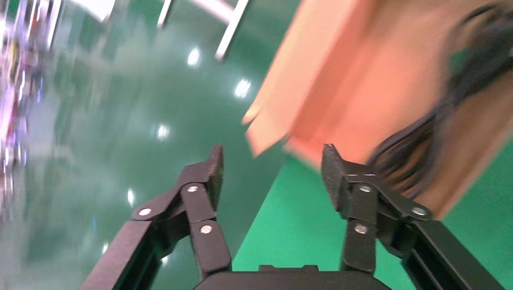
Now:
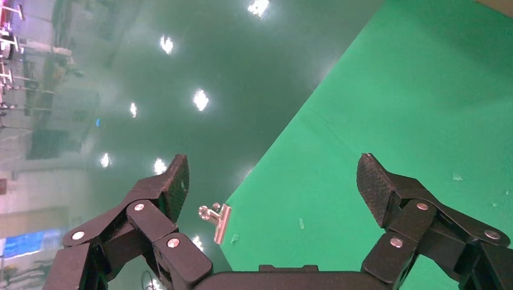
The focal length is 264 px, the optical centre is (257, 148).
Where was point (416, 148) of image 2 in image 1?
hidden
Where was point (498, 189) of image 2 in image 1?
out of view
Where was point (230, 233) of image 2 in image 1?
out of view
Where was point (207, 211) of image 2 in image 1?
out of view
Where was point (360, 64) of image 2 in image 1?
[280, 201]
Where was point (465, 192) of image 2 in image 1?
out of view
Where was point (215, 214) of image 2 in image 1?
out of view
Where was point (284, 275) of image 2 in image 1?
on the gripper
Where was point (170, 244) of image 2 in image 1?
on the gripper
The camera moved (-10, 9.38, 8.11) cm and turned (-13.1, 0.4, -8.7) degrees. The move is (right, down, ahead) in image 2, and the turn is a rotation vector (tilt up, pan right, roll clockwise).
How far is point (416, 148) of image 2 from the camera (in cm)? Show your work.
In image 1: hidden, so can't triangulate
Estimated depth ≈ 28.2 cm
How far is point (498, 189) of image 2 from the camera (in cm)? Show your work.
In image 1: out of view, so can't triangulate
Estimated depth ≈ 24.2 cm
